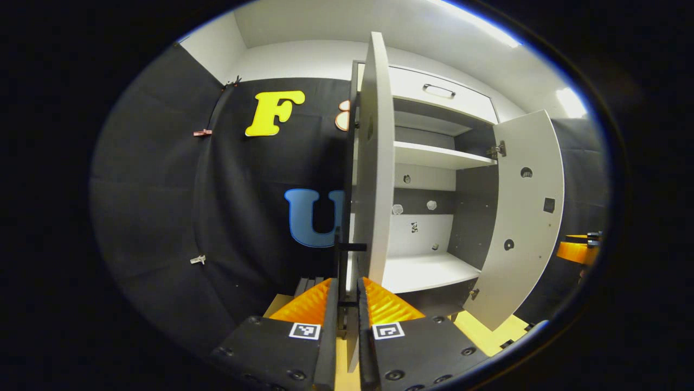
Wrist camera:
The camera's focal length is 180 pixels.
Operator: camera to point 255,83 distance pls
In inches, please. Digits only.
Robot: 27.8
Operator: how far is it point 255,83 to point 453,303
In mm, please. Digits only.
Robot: 1661
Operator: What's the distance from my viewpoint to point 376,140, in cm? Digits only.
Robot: 15.0
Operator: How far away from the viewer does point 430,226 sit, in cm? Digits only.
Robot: 74.4
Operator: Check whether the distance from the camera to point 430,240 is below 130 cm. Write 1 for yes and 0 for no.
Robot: 1
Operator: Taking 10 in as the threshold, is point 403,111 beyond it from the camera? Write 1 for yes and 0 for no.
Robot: 1
